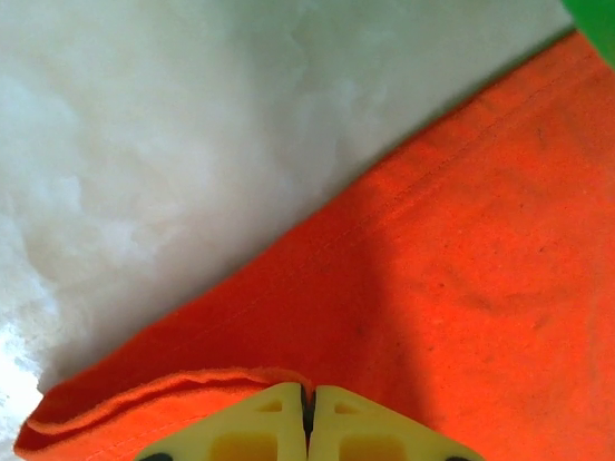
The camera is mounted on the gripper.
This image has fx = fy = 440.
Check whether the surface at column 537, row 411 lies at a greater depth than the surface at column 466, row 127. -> yes
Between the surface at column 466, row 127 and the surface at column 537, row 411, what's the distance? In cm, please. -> 16.5 centimetres
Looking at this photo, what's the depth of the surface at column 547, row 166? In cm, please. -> 17.9 centimetres
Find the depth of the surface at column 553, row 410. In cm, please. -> 23.4 centimetres
